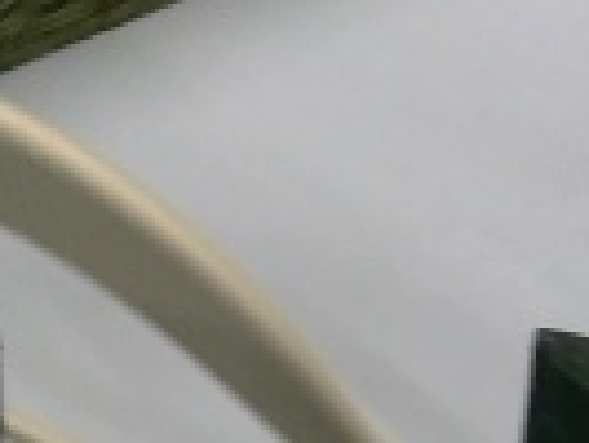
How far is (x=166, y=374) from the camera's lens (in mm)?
274

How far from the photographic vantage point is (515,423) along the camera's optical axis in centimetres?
26.3

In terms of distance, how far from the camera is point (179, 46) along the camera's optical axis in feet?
1.34

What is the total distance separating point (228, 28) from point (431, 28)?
84 mm

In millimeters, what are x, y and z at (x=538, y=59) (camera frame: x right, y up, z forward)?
(92, 61, 396)

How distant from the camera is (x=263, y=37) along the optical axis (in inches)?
16.24

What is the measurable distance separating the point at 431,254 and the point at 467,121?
2.86 inches

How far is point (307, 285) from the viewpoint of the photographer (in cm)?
30.2

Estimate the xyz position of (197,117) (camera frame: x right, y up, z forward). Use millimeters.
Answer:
(-38, 39, 371)

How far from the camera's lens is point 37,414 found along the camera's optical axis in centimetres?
26.3

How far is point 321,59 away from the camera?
1.313ft

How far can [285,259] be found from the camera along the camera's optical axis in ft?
1.02
